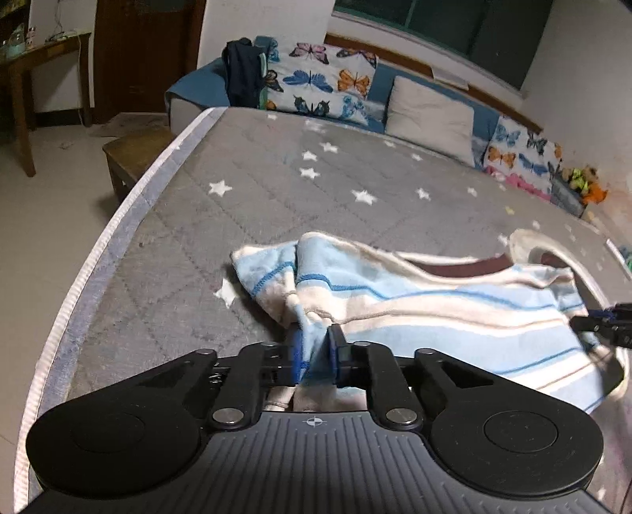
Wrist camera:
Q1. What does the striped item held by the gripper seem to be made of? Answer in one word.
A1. Fabric

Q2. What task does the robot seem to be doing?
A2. It seems to be handling a striped garment, perhaps to fold it or spread it out.

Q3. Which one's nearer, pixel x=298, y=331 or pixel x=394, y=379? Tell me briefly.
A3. Pixel x=394, y=379 is nearer the lens.

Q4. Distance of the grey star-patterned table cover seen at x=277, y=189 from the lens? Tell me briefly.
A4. I'd estimate 29.8cm.

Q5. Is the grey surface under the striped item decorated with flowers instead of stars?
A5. No, it is decorated with white stars.

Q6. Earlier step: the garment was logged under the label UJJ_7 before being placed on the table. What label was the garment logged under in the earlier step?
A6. The label UJJ_7

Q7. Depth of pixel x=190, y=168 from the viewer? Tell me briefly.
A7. 29.3cm.

